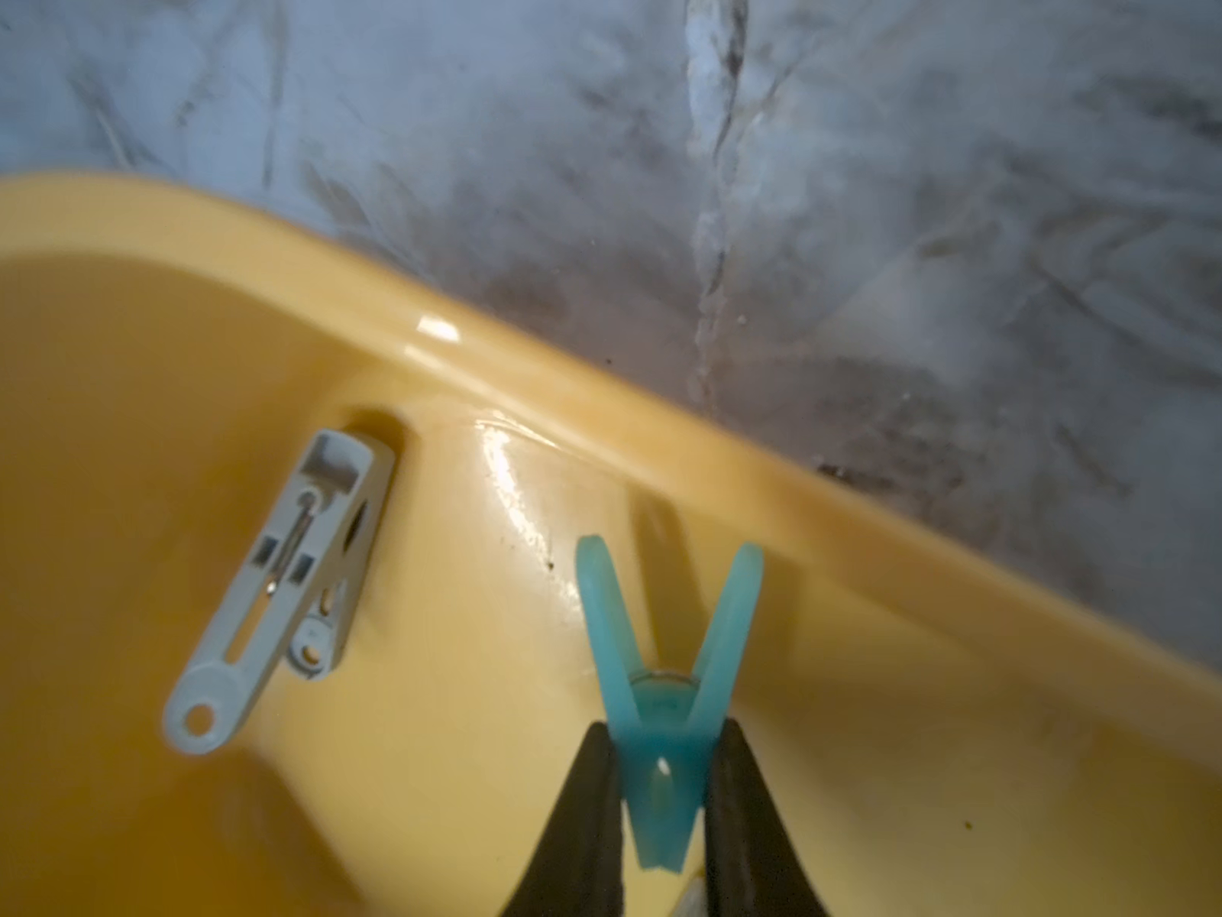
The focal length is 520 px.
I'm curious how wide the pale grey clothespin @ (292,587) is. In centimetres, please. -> about 2.6 centimetres
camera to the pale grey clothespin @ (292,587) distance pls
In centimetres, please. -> about 9.3 centimetres
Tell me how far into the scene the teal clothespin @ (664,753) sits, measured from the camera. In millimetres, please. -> about 82 millimetres
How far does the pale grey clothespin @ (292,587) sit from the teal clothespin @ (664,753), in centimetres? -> about 7.2 centimetres
